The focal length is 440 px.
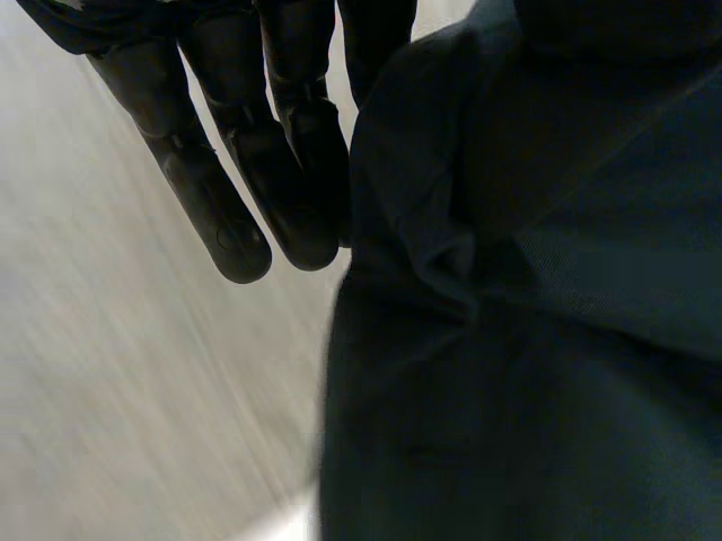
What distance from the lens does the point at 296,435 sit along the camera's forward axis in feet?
1.89

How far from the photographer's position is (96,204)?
0.53m

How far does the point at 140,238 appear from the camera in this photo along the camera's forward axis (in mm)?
542

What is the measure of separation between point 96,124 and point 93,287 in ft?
0.68

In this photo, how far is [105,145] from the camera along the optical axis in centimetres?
54.5

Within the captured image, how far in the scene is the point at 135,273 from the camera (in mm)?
531

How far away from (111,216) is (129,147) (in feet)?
0.31

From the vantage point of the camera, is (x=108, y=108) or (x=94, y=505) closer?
(x=94, y=505)

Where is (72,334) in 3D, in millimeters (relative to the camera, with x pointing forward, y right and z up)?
(491, -324, -67)

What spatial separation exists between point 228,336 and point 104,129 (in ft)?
0.99

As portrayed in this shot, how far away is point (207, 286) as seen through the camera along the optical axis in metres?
0.56

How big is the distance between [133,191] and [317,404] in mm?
362

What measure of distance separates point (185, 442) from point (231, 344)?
12.5cm

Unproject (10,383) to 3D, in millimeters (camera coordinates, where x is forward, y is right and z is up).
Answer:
(459, -367, -115)

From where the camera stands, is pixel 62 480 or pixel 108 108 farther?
pixel 108 108

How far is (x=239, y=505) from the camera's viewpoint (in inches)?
20.92

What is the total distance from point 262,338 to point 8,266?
29.0 cm

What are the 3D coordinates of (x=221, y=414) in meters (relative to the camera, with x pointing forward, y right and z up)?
(0.543, -0.173, -0.172)

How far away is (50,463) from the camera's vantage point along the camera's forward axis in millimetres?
460

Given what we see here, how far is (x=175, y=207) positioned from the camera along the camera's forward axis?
1.863 feet
